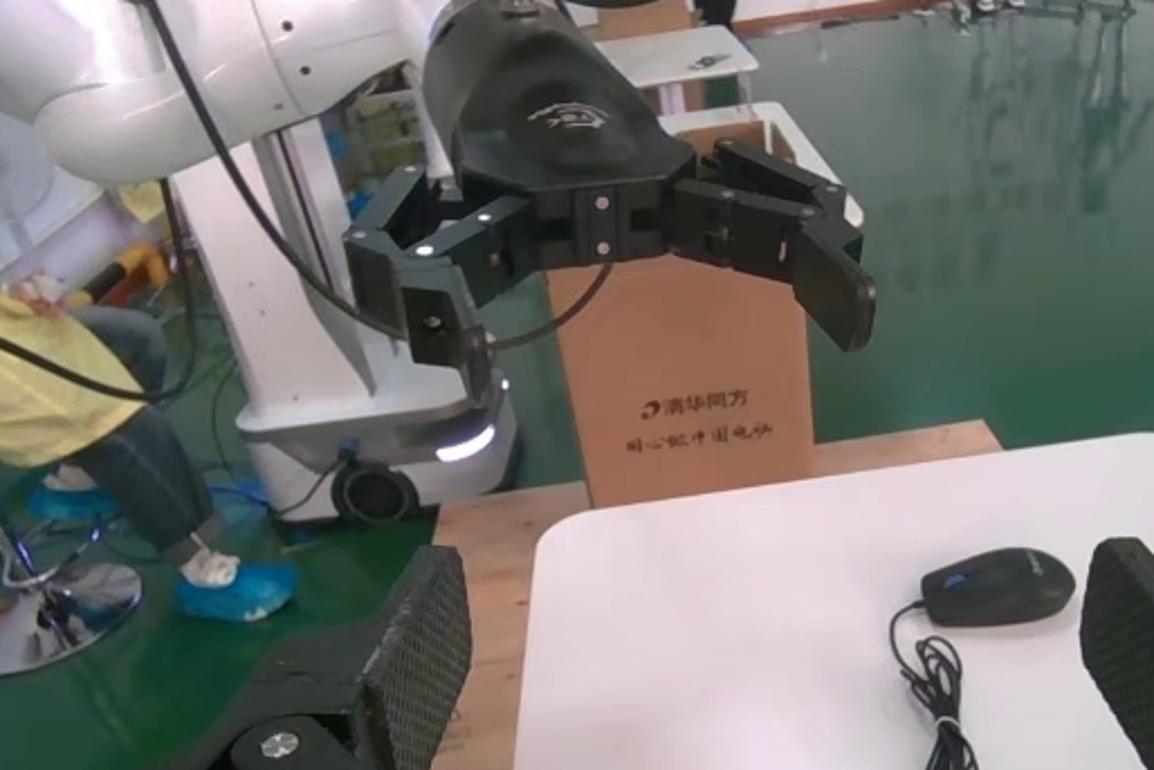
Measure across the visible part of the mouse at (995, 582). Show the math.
True size ≈ 5.2 cm
Endpoints: (992, 551), (1000, 625)
Size in pixels = sqrt((1000 - 992)^2 + (625 - 551)^2) = 74 px
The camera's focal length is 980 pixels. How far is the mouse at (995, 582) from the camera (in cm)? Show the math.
Depth = focal length * true size / size in pixels = 980 * 5.2 / 74 = 68.9 cm
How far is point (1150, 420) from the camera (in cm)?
211.0
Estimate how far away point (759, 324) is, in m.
1.46
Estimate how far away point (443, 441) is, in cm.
211.3
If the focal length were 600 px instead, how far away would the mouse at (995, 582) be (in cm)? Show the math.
Depth = focal length * true size / size in pixels = 600 * 5.2 / 74 = 42.2 cm
